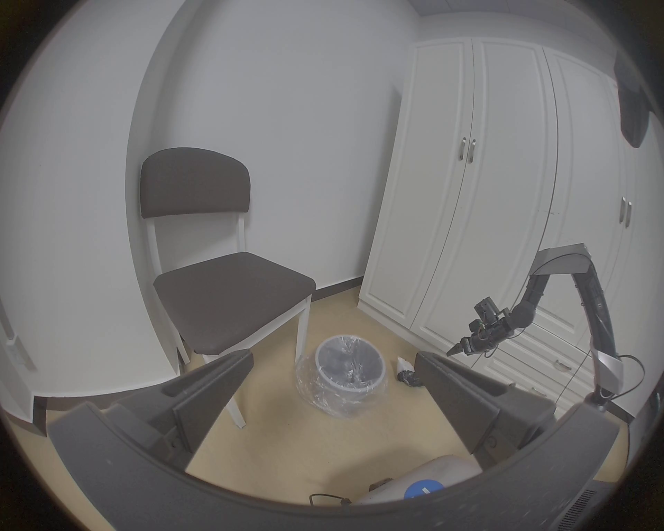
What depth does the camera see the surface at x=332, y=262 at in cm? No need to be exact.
About 122 centimeters.
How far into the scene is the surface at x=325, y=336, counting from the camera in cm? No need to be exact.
About 93 centimeters.
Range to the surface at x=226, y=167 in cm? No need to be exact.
About 51 centimeters.
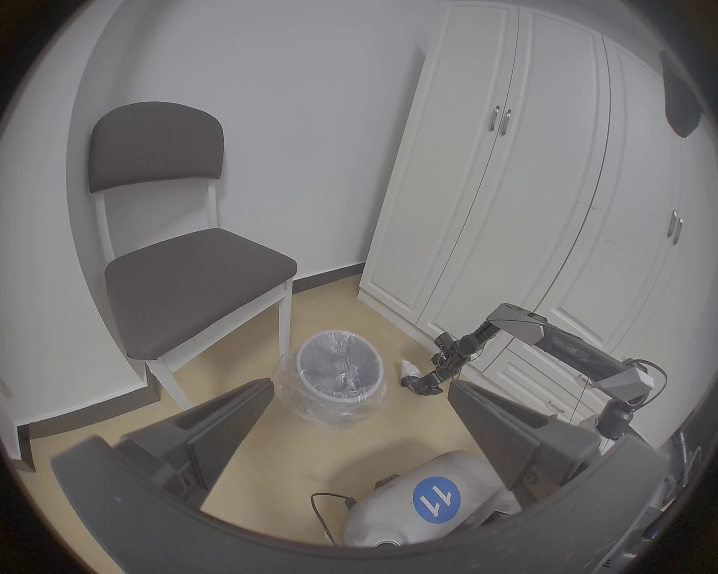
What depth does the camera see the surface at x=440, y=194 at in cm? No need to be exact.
About 71 centimeters.
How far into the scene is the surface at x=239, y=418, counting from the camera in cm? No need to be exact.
About 6 centimeters.
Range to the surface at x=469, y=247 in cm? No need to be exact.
About 69 centimeters.
